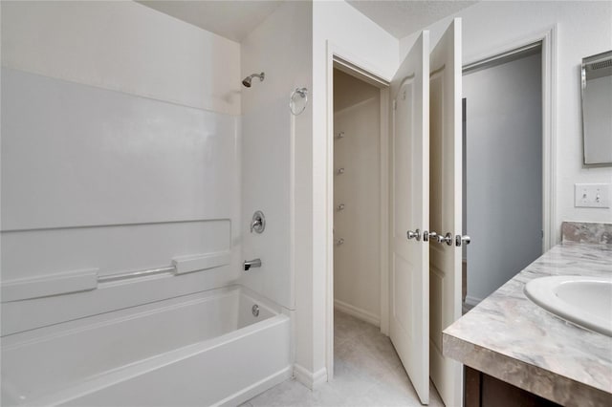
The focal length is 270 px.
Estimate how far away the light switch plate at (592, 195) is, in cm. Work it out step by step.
Edges: (574, 195), (609, 195)
Actual size ≈ 18.0 cm
Apparent size = 609 − 574 = 35 px
Distance from the camera = focal length × actual size / apparent size = 270 × 18.0 / 35 = 138.9 cm
